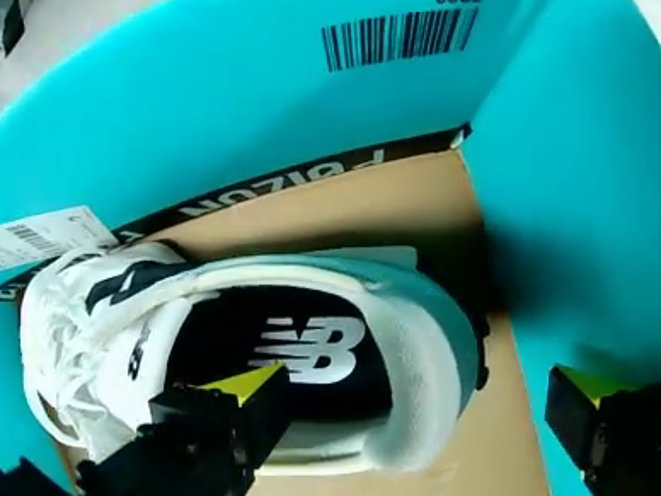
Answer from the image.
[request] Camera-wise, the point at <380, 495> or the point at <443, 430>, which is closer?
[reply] the point at <443, 430>
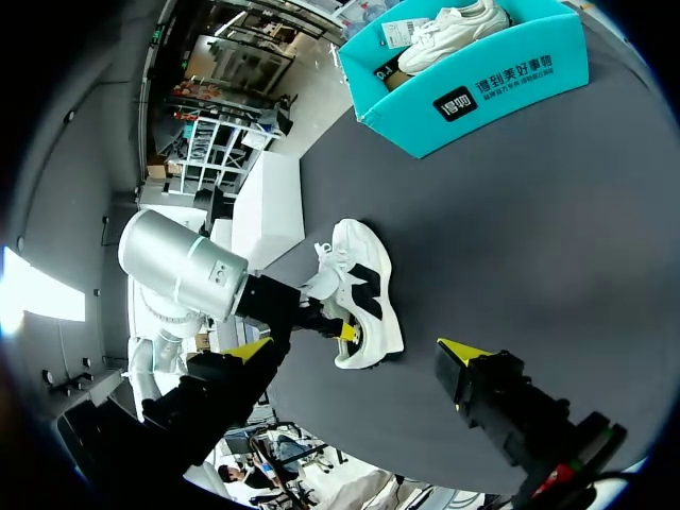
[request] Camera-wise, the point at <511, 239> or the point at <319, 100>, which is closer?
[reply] the point at <511, 239>
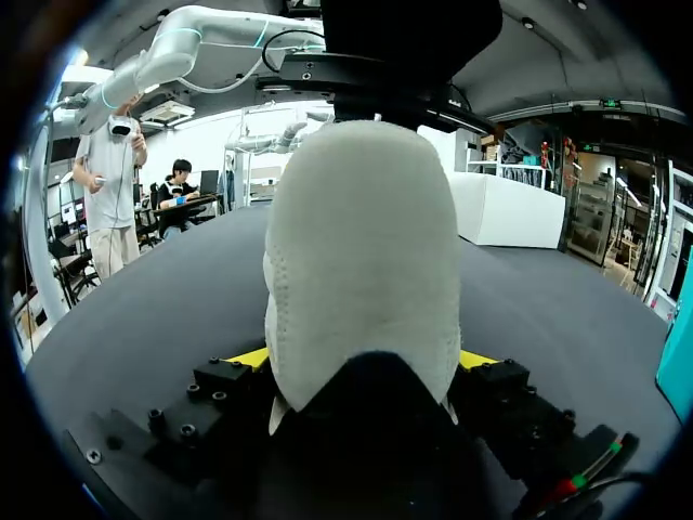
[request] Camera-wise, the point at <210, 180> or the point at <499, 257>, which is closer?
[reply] the point at <499, 257>
